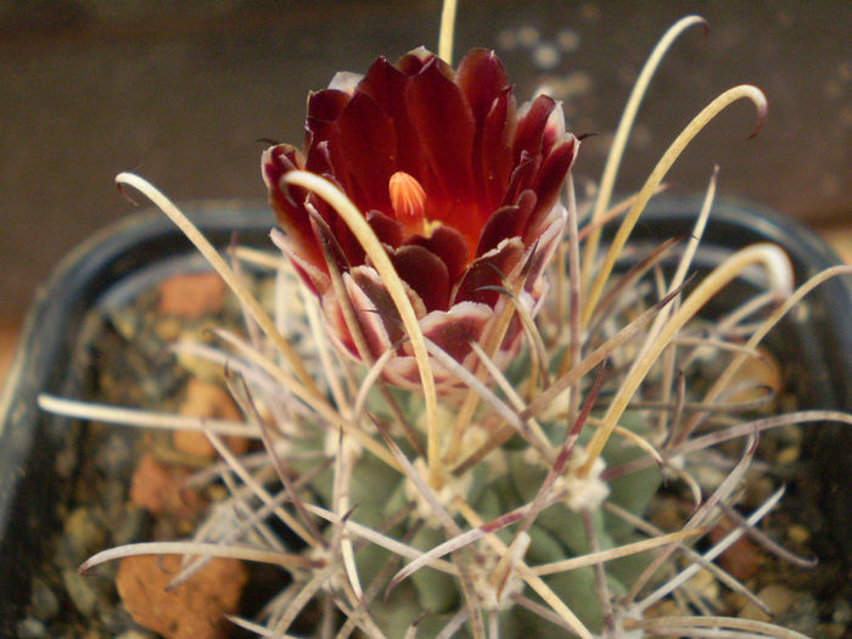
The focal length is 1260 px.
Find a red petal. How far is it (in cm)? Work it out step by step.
Location: (442, 130)
Endpoints: (427, 62), (457, 199)
Apparent size = √((457 − 427)² + (199 − 62)²) = 140 px
True size ≈ 1.2 cm
Distance from the camera = focal length × true size ÷ apparent size = 1260 × 1.2 ÷ 140 = 10.8 cm
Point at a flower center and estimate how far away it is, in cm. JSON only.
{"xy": [410, 203], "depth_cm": 10.8}
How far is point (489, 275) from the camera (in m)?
0.10
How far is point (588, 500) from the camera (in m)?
0.12
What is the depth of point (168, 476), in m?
0.15
